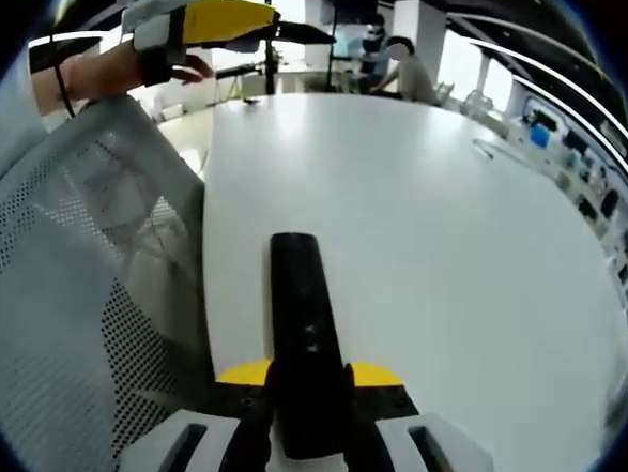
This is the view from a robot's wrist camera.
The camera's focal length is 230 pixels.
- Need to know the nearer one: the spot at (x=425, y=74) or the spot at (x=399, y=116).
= spot at (x=399, y=116)
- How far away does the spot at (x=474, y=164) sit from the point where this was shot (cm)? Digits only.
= 36.1
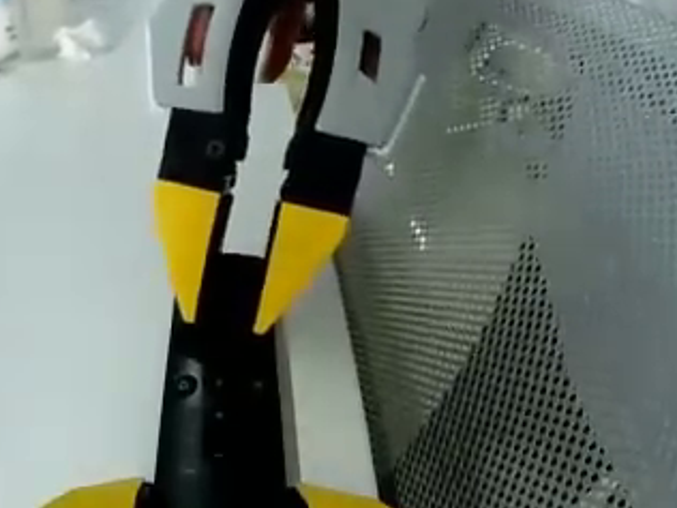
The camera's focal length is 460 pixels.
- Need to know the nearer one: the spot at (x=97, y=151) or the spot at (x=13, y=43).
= spot at (x=97, y=151)
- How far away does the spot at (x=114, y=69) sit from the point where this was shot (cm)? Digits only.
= 43.1
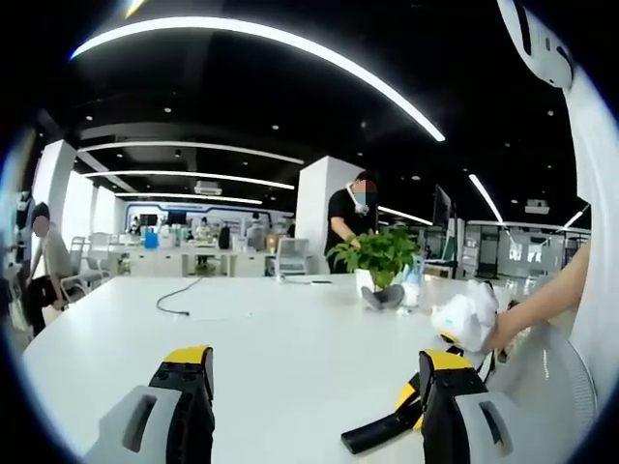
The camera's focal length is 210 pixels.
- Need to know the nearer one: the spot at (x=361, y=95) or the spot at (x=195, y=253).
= spot at (x=361, y=95)
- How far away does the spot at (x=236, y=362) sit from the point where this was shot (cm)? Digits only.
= 32.6
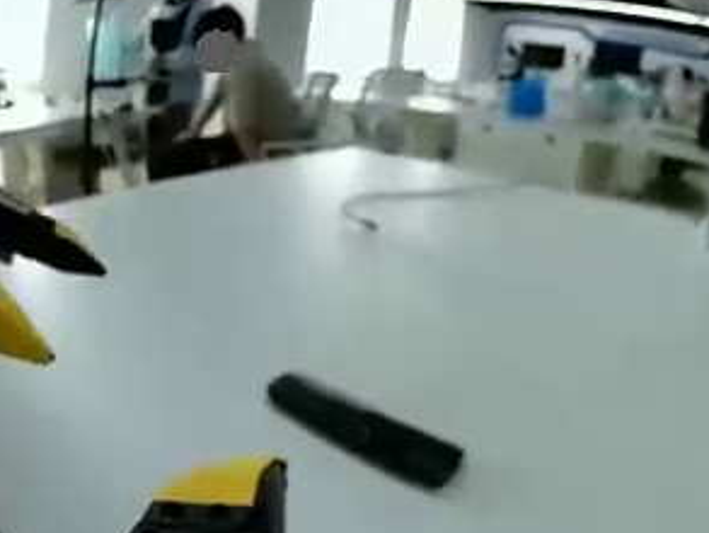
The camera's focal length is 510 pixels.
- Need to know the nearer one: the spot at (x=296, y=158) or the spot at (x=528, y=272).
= spot at (x=528, y=272)
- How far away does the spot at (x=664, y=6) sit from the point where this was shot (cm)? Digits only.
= 368.1
